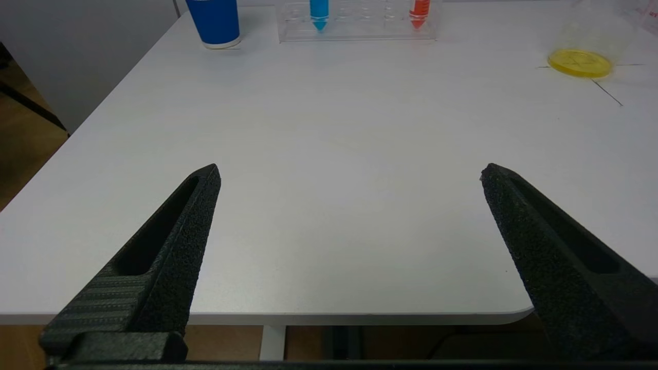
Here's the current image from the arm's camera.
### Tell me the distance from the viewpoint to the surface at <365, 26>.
557 millimetres

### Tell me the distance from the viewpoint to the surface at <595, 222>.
283 millimetres

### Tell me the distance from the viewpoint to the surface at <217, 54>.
505 millimetres

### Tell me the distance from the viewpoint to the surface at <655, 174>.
320 millimetres

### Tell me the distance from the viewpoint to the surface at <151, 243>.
84 millimetres

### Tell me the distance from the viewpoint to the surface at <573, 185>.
313 millimetres

